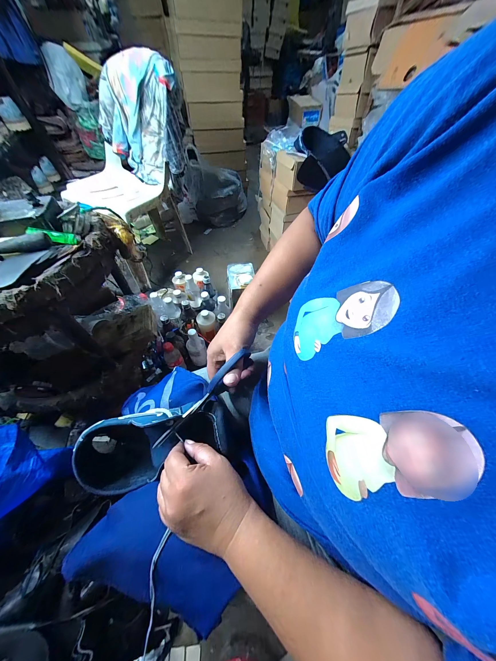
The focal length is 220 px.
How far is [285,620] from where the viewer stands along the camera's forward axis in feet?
0.575

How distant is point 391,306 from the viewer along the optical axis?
5.95 inches

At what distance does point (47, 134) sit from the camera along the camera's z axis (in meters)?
1.197

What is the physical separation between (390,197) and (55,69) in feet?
5.874

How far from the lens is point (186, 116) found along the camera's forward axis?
1.316 metres

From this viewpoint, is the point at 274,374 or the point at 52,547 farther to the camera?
the point at 52,547

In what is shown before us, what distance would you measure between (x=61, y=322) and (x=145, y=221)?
1.292 metres

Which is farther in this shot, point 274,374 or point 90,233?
point 90,233

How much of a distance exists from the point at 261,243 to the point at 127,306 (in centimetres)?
97.5

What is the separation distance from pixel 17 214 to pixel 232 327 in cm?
44.8

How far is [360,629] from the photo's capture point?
0.533ft

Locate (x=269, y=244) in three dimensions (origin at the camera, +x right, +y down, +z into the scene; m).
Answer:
(0.127, -0.516, 1.321)

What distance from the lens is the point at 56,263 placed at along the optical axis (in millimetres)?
363

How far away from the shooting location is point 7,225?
1.277 ft

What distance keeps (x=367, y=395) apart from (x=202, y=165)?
1696 mm

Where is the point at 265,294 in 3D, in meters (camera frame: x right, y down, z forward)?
(0.025, -0.053, 0.320)

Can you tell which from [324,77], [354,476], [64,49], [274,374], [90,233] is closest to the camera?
[354,476]

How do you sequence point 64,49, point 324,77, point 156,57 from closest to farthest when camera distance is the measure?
point 156,57, point 64,49, point 324,77

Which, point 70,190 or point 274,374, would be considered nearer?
point 274,374

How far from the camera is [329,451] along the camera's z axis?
162 millimetres

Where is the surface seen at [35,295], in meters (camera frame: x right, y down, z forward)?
(-0.326, -0.054, 0.336)

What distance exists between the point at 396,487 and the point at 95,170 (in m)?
1.966

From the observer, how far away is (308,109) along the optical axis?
5.512 feet
